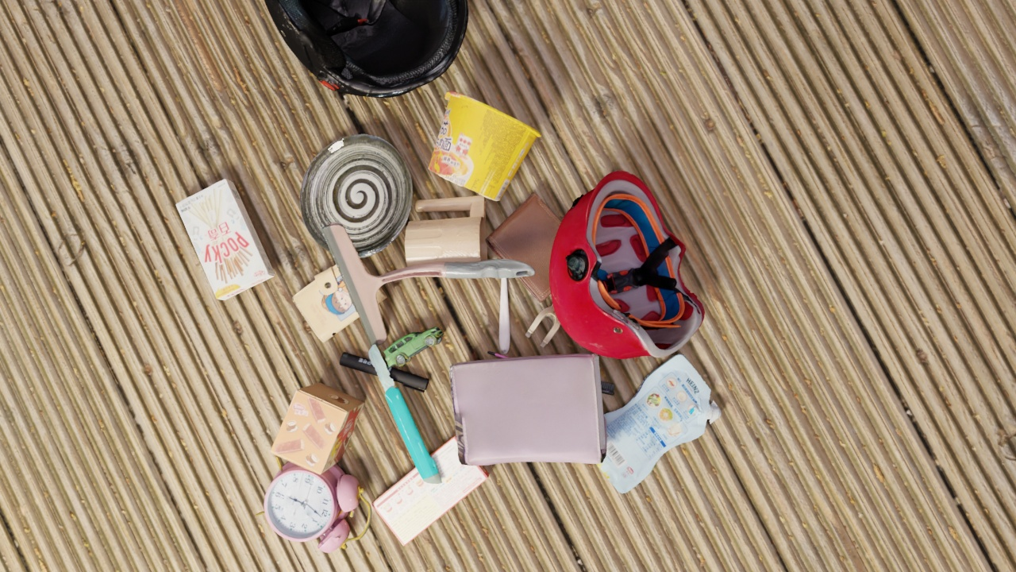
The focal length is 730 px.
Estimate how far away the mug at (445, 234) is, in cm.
102.3
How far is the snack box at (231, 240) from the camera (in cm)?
105.4
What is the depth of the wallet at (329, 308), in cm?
105.6
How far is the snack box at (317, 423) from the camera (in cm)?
101.6
